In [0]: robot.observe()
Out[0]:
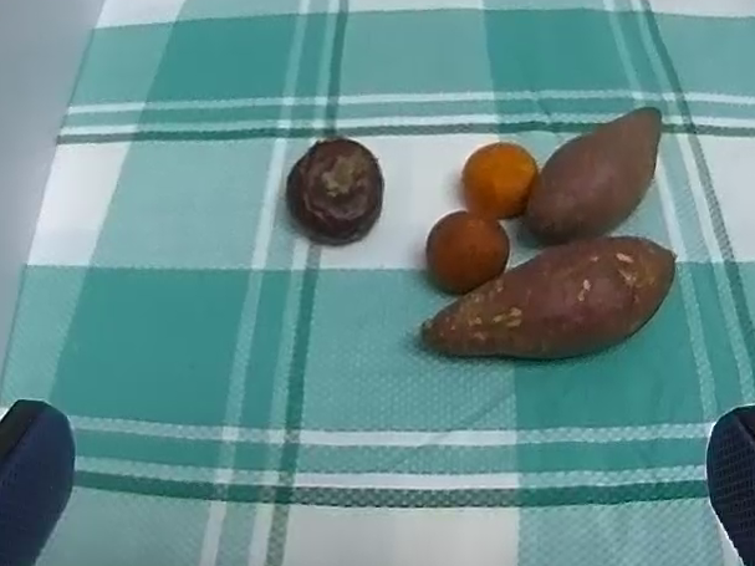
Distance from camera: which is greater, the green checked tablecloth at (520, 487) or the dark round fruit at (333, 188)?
The dark round fruit
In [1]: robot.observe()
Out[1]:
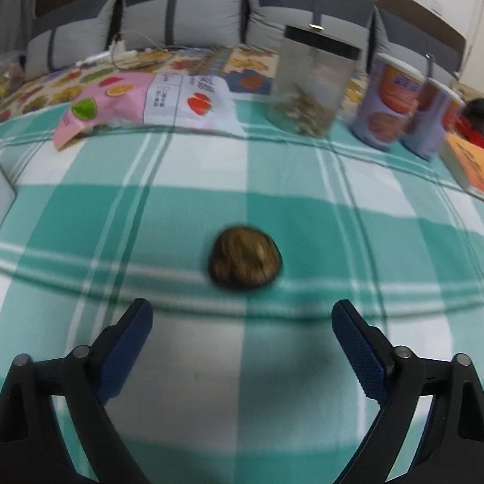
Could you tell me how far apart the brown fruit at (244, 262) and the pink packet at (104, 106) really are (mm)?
215 mm
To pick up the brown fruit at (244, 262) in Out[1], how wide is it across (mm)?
41 mm
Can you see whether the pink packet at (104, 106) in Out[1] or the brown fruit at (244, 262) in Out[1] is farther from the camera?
The pink packet
